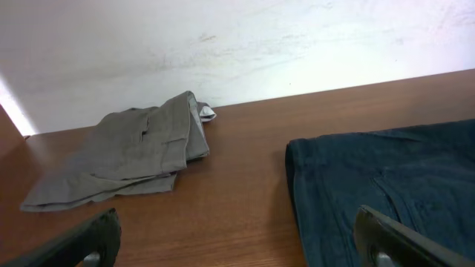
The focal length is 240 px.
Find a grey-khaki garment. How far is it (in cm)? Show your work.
Position in the image: (142, 142)
Edges: (38, 181), (203, 133)
Size in pixels = √((203 − 38)² + (181 − 133)²) = 172 px
True size ≈ 29.0 cm
Distance from the camera = focal length × true size ÷ size in pixels = 240 × 29.0 ÷ 172 = 40.5 cm
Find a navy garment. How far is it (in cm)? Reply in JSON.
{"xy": [399, 170], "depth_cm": 31.0}
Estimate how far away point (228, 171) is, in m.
0.39
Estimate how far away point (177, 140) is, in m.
0.41
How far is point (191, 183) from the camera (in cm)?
38.0
